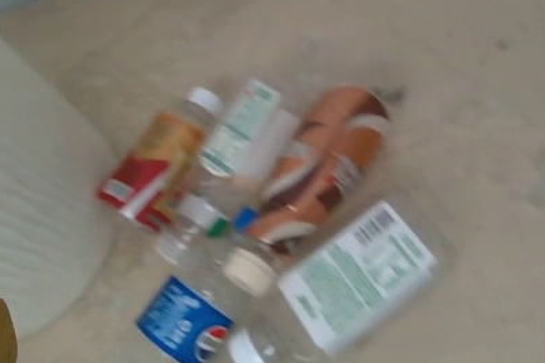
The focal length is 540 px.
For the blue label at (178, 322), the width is 5.5 centimeters.
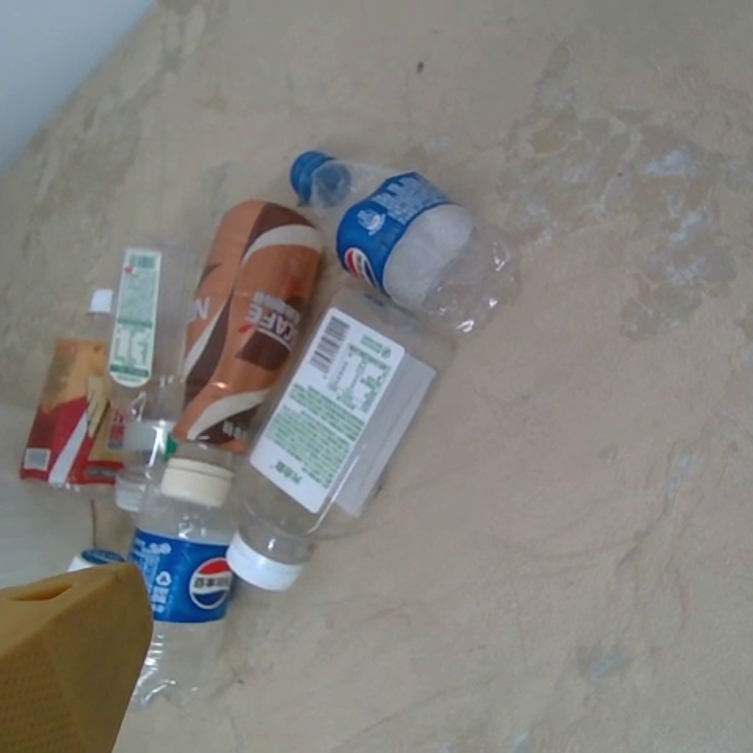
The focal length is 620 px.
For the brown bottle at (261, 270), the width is 5.4 centimeters.
